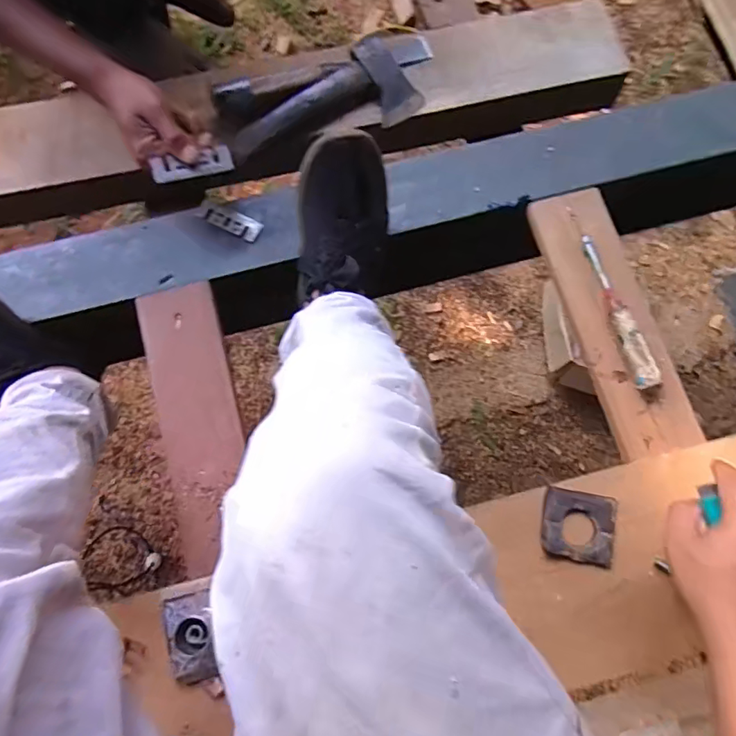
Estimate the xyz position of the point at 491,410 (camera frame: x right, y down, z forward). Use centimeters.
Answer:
(36.7, 12.6, 151.2)

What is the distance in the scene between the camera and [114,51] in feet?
2.460

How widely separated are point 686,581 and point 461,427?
3.637 feet

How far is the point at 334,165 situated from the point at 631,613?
54.5 centimetres

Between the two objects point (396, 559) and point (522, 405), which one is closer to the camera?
point (396, 559)

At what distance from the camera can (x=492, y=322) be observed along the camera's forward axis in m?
1.613

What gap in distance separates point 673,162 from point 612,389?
313 millimetres

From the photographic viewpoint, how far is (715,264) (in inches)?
65.63

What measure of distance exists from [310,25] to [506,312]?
1335 millimetres

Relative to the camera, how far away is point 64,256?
0.632 metres

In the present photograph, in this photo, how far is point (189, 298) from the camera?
61.2 cm

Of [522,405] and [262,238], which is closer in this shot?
[262,238]

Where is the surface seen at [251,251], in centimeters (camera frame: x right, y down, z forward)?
(-14.4, -14.4, 63.4)

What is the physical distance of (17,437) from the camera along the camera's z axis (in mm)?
446

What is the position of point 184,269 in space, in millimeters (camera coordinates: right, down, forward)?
(-229, -122, 634)

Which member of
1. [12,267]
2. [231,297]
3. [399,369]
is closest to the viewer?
[399,369]

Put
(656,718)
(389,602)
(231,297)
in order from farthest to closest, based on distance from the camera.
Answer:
(231,297) > (656,718) > (389,602)

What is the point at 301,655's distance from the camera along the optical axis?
21.7cm

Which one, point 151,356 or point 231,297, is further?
point 231,297

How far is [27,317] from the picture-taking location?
60.7cm

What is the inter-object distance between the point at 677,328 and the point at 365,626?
167.9 cm

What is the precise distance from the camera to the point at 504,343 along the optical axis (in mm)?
1584

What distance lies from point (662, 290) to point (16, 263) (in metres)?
1.690
